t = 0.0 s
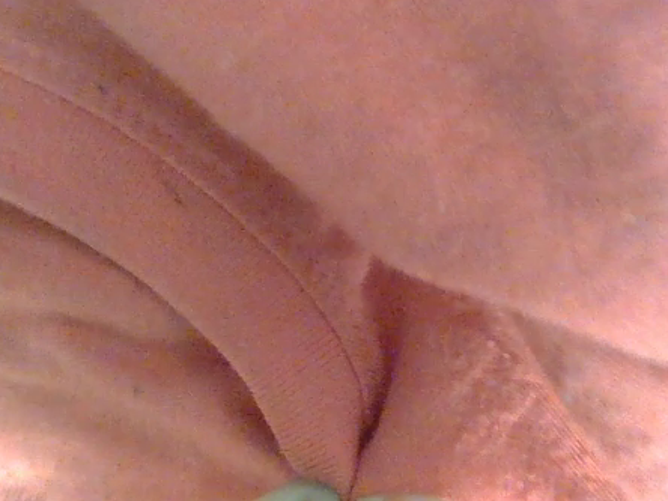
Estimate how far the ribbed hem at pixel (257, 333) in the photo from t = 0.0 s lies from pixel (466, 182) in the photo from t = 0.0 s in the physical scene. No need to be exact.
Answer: 4 cm
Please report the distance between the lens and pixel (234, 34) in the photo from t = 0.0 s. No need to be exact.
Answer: 8 cm
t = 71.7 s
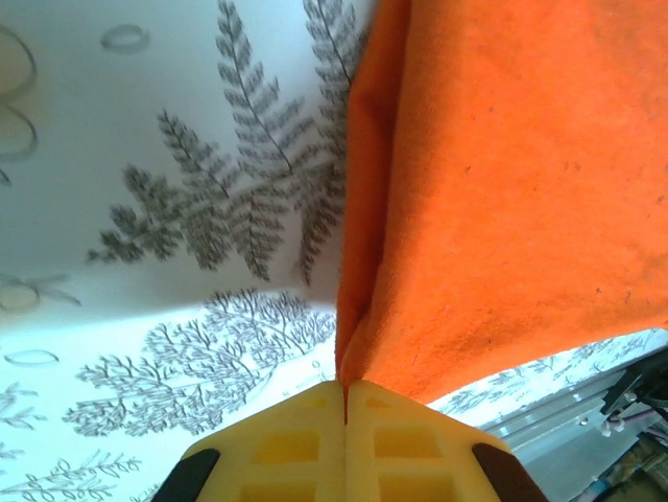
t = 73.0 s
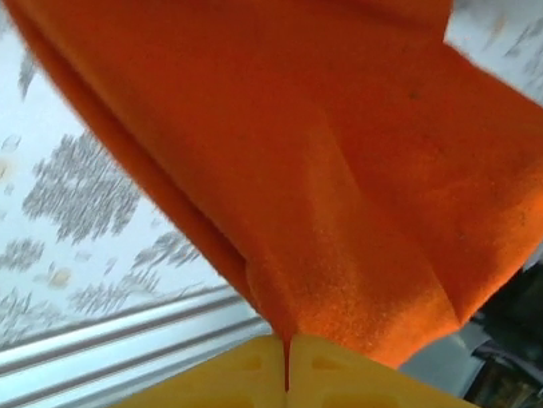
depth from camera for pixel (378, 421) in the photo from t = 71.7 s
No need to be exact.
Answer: 7 cm
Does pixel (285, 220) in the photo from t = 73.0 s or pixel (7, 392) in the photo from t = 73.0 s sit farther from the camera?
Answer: pixel (7, 392) in the photo from t = 73.0 s
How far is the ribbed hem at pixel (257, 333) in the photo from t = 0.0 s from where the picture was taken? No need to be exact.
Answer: 9 cm
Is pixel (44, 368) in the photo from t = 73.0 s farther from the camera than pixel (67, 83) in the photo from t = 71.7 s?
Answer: yes
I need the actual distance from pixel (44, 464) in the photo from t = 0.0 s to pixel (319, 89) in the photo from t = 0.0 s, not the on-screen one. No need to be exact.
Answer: 7 cm
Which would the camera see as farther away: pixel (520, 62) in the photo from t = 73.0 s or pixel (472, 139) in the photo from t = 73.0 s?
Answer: pixel (520, 62) in the photo from t = 73.0 s
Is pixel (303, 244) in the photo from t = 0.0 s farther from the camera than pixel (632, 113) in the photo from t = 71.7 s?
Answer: no
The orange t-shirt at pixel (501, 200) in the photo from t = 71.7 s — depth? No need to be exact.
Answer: 12 cm
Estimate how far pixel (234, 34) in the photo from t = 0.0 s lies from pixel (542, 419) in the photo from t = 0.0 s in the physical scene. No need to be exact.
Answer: 7 cm
